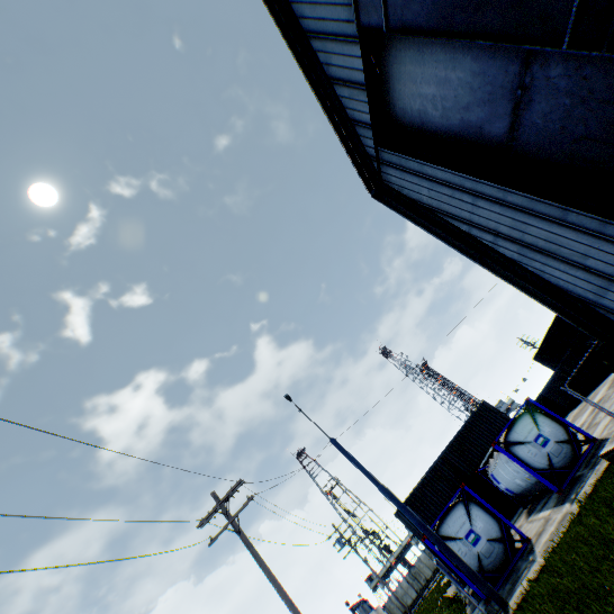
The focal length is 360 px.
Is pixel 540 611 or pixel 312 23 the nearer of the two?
pixel 540 611

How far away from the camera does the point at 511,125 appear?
9.52m

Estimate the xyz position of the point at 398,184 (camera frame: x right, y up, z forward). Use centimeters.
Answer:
(350, 456, 1367)

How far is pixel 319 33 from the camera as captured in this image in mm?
11491

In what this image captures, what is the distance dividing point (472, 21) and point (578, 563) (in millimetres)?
11789

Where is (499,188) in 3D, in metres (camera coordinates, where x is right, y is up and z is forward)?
(5.68, 3.44, 10.49)

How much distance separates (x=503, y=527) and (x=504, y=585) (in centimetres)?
207

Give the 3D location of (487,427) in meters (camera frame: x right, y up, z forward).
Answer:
(15.14, -10.14, 28.97)

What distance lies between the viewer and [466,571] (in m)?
11.2

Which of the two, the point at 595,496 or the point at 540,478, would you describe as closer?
the point at 595,496

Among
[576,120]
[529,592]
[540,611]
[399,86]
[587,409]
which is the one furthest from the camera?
[587,409]

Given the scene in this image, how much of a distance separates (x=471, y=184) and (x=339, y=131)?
538 centimetres

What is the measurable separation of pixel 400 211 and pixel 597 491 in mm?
10904

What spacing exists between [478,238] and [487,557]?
490 inches

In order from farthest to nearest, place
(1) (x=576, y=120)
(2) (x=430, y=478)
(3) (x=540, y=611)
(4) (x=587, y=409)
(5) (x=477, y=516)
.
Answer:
1. (2) (x=430, y=478)
2. (4) (x=587, y=409)
3. (5) (x=477, y=516)
4. (1) (x=576, y=120)
5. (3) (x=540, y=611)

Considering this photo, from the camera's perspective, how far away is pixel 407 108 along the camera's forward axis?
38.1ft

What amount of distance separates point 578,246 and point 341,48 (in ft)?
29.8

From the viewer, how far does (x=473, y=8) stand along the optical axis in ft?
25.5

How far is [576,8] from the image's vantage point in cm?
652

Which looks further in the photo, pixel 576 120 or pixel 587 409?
pixel 587 409

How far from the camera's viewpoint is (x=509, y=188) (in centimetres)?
1002

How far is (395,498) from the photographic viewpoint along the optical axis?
42.5 feet

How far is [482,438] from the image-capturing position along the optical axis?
94.0ft
